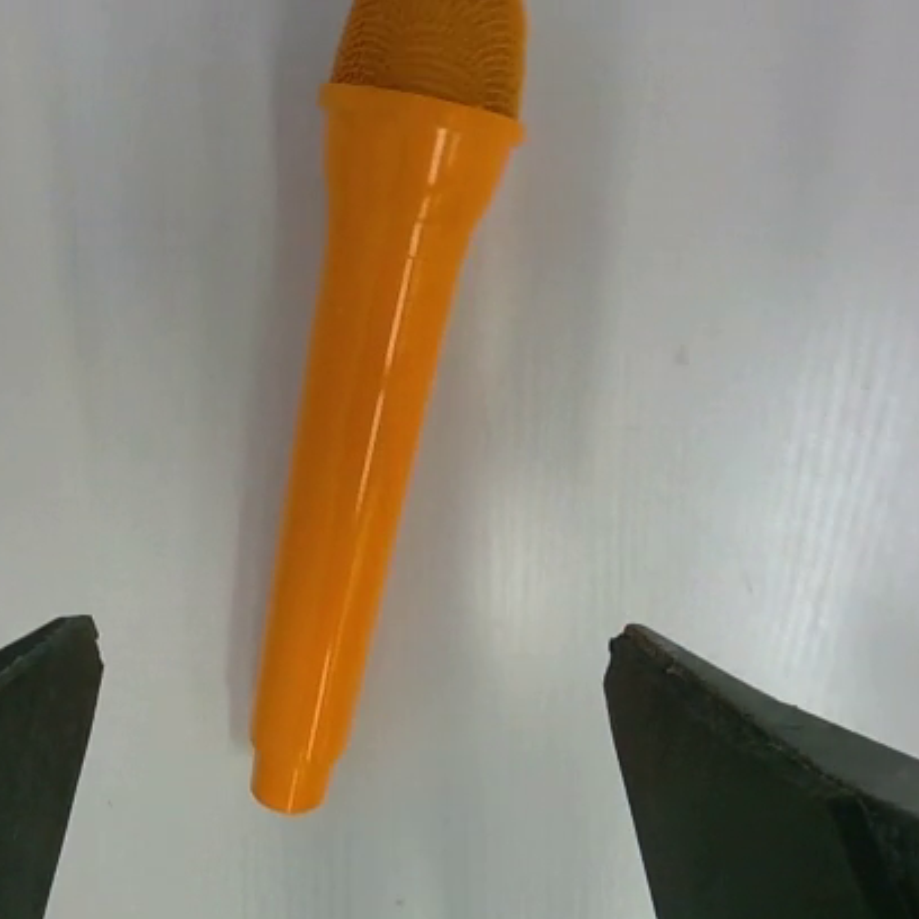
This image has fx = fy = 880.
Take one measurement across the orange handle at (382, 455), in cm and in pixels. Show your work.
True span ~ 16.7 cm
Opposite edges: (355, 704), (422, 97)
Span in pixels = sqrt((422 - 355)**2 + (704 - 97)**2) = 611 px
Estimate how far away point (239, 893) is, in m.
0.32
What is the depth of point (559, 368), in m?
0.25
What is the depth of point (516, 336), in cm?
25.2
